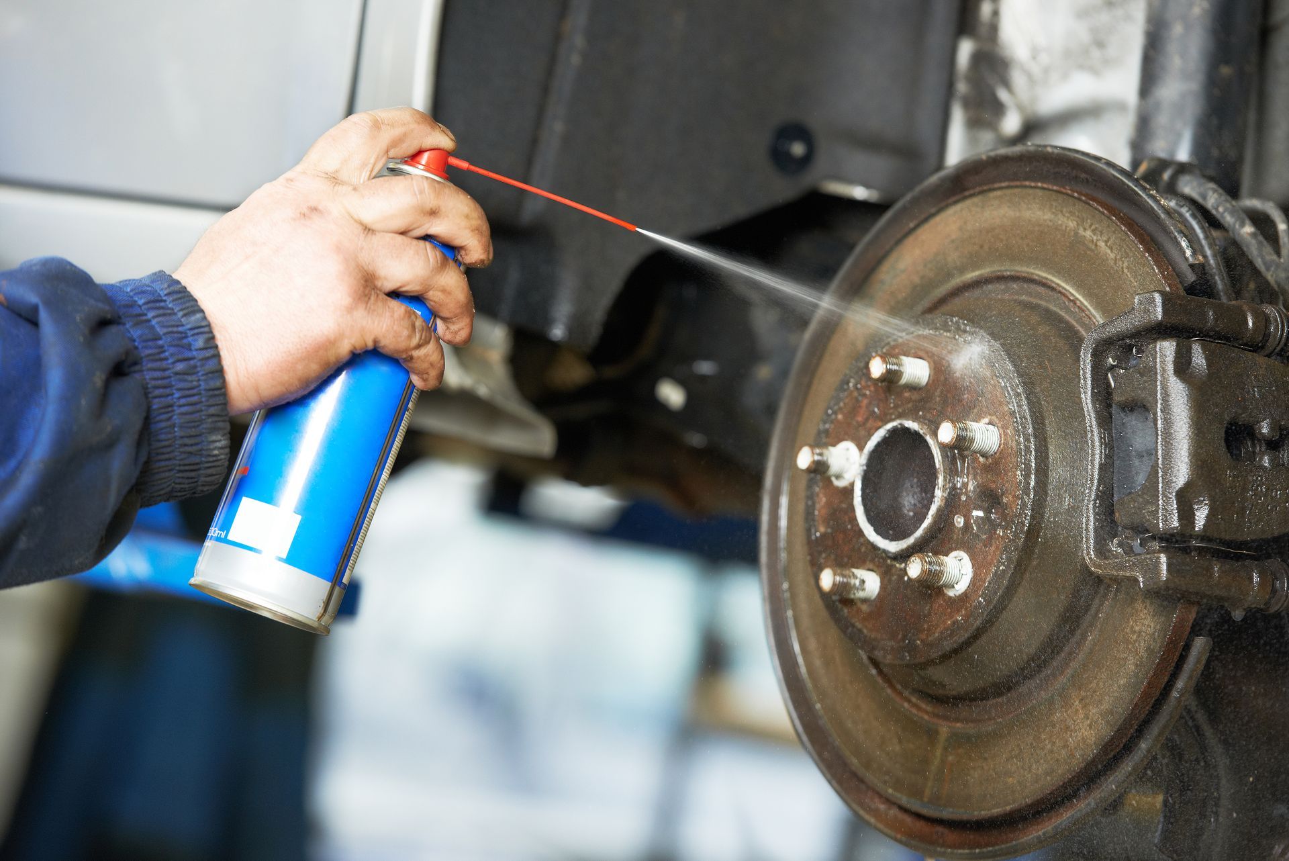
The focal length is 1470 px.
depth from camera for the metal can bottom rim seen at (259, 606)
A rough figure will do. 616 millimetres or so.
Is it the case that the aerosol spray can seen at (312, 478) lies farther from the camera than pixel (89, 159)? No
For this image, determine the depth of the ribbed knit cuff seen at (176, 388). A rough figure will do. Approximately 598 millimetres.
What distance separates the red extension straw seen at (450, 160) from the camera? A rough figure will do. I'd estimate 681 millimetres.
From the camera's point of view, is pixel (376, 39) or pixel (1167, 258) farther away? I think pixel (376, 39).
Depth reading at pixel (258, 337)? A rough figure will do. Roughly 609 millimetres from the viewpoint.
